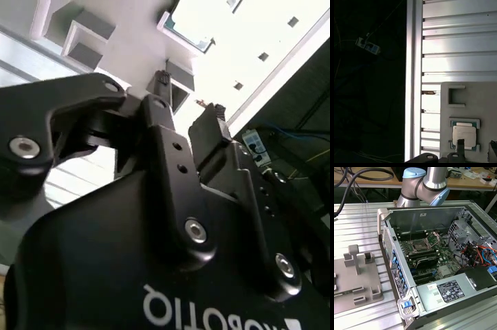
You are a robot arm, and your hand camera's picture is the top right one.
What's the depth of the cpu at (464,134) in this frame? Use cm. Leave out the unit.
28.5
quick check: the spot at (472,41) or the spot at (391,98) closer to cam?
spot at (472,41)
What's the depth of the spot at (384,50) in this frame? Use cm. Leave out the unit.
119.5
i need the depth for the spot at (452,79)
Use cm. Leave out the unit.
31.5
